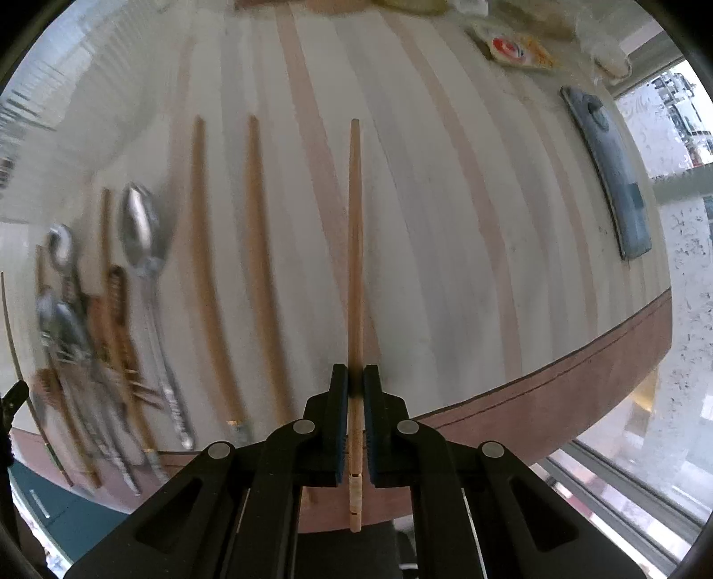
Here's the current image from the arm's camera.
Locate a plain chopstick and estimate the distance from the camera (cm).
(x=354, y=267), 12 cm
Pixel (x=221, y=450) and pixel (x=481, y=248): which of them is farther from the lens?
pixel (x=481, y=248)
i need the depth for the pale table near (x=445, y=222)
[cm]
13
